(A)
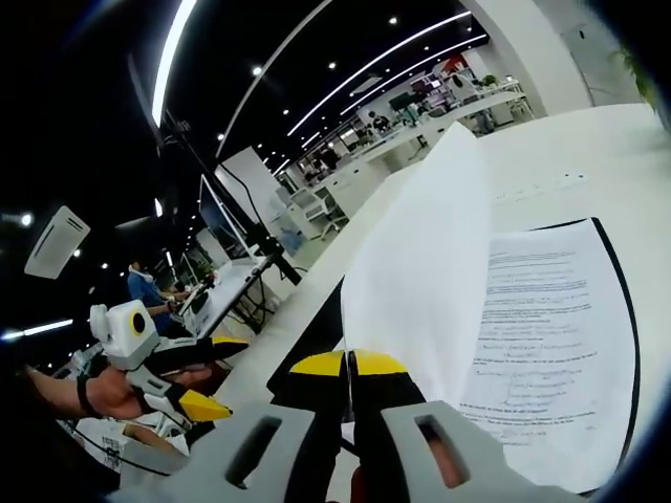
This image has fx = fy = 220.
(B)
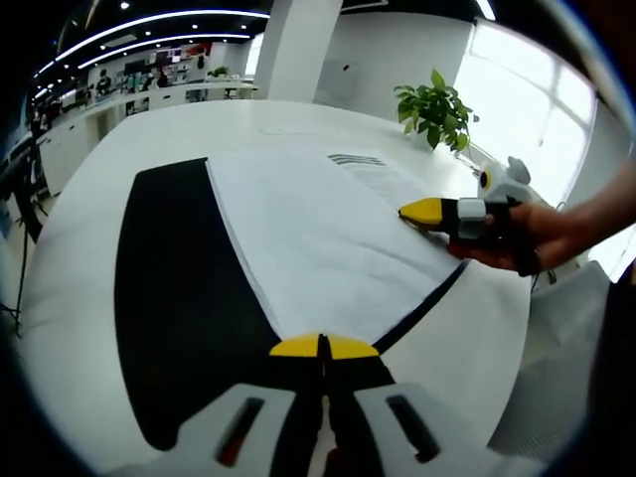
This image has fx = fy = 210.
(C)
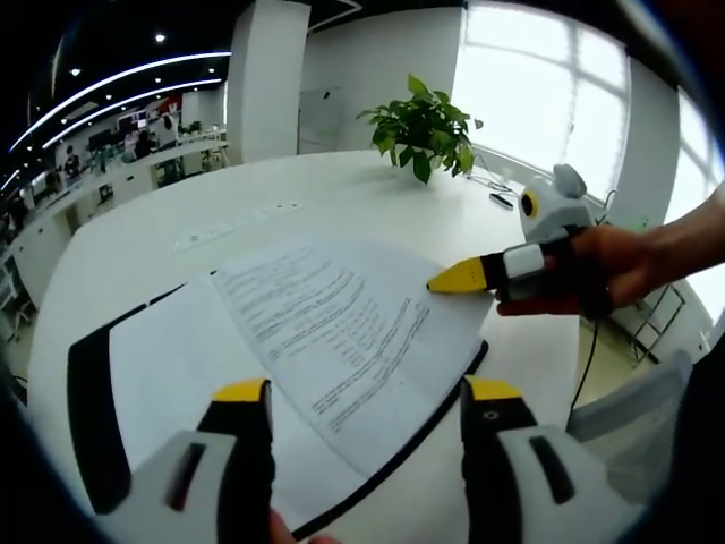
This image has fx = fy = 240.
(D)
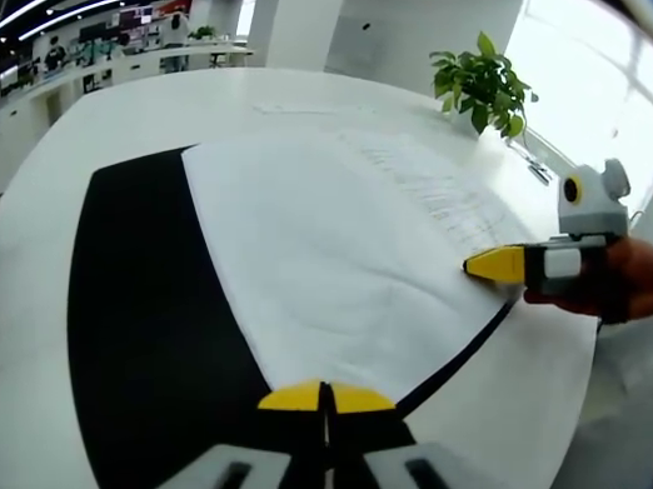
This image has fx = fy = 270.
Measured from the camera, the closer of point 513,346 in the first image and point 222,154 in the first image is point 513,346 in the first image.
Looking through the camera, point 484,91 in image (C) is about 1.58 meters away.
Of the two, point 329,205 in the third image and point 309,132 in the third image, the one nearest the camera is point 329,205 in the third image.
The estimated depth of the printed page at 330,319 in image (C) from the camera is 0.24 meters.
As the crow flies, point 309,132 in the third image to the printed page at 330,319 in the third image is 3.57 meters.
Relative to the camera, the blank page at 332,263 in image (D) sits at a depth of 0.18 meters.
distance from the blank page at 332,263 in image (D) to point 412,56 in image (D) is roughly 3.04 meters
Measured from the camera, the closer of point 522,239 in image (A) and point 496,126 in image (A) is point 522,239 in image (A).
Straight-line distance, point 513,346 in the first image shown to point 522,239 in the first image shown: 0.16 meters.
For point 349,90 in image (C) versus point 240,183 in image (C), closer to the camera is point 240,183 in image (C).
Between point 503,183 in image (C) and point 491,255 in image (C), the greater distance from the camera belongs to point 503,183 in image (C).
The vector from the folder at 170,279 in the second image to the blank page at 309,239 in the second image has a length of 0.12 meters.
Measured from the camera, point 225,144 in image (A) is 3.85 meters away.
